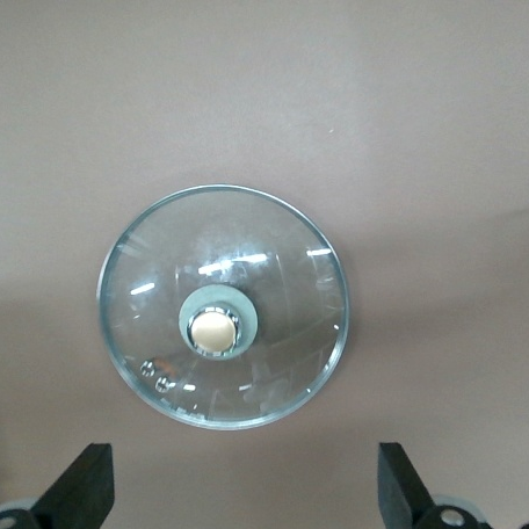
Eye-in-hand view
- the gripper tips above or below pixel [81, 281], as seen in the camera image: below
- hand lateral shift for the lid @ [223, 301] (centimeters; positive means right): -3.5
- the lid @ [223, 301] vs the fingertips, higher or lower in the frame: higher
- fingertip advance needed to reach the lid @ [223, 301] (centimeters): 23.3
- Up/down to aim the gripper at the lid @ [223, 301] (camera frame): up
